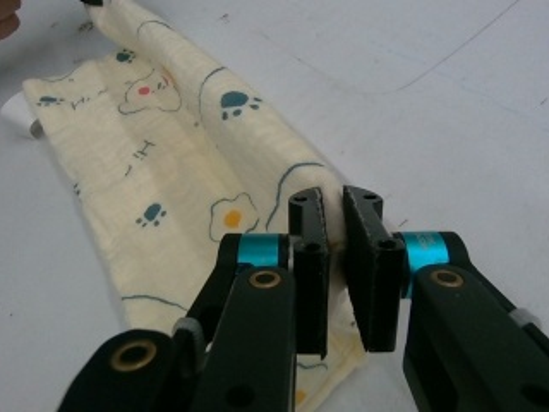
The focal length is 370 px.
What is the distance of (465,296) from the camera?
0.204 feet

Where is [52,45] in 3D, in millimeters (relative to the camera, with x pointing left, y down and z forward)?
(207, -150, 356)

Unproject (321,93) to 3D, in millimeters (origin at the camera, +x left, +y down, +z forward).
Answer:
(-27, -63, 209)

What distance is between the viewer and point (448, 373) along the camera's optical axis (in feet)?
0.179

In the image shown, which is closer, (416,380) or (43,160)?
(416,380)

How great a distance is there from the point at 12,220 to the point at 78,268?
75mm

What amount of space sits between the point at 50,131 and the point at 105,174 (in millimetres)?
69

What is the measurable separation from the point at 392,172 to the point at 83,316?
16.1 cm

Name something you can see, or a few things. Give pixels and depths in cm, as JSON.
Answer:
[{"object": "cloth", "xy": [186, 162], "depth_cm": 21.0}]

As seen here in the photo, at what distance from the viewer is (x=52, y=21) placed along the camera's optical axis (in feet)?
1.272

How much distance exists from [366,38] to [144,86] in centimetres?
15.2

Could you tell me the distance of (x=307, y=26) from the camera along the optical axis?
24.6cm

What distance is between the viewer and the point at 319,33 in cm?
23.9

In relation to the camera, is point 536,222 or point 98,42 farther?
point 98,42

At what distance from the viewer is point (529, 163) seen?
0.149 m

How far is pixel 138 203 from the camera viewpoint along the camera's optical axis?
0.205 meters

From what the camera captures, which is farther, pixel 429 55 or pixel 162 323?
pixel 429 55

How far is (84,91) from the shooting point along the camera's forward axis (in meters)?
0.278
